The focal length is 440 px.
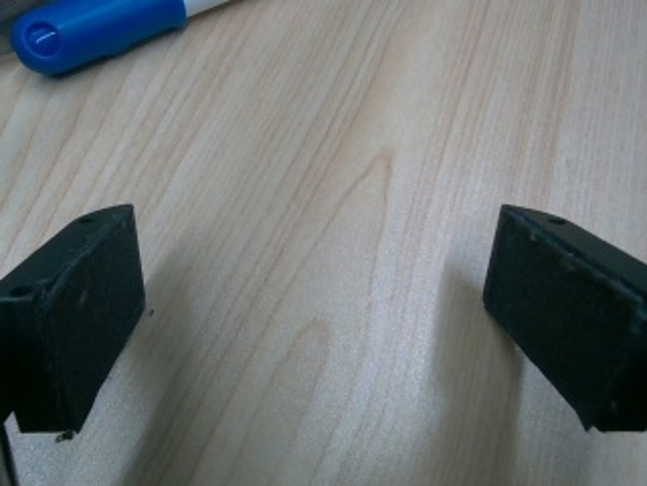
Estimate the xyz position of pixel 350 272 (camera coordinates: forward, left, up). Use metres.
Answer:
(0.105, -0.006, -0.007)

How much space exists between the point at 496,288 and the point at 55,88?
127mm

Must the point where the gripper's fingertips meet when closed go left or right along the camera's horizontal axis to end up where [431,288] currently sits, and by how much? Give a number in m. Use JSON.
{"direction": "right", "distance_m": 0.025}

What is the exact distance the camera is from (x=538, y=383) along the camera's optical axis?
99 millimetres

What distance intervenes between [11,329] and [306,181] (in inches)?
3.01

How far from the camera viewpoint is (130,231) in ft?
0.252

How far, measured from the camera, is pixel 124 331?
7.4 cm

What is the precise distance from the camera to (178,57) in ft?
0.412

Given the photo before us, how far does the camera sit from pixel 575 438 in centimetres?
9.5

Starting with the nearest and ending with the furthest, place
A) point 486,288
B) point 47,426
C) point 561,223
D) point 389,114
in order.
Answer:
point 47,426, point 561,223, point 486,288, point 389,114

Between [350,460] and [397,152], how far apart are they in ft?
0.248

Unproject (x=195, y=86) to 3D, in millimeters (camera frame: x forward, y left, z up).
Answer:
(122, 37, 45)

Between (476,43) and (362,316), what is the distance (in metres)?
0.093

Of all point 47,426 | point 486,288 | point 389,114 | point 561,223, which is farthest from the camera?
point 389,114

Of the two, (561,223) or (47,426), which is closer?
(47,426)

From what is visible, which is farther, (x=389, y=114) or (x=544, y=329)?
(x=389, y=114)

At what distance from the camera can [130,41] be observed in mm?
120

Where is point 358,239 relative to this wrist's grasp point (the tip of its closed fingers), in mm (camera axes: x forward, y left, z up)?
(-4, -9, 3)

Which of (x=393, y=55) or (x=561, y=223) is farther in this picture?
(x=393, y=55)

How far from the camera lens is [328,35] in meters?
0.134

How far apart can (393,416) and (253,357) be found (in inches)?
1.25

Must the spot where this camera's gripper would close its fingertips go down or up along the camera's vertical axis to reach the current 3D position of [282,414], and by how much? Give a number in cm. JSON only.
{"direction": "down", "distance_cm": 3.4}

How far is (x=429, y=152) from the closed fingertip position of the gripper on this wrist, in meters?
0.039

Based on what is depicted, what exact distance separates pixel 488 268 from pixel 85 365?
81 millimetres

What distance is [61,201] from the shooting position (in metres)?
0.105

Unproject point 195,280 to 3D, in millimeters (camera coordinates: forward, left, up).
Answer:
(100, 30, -9)

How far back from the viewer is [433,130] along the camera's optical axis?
0.123m
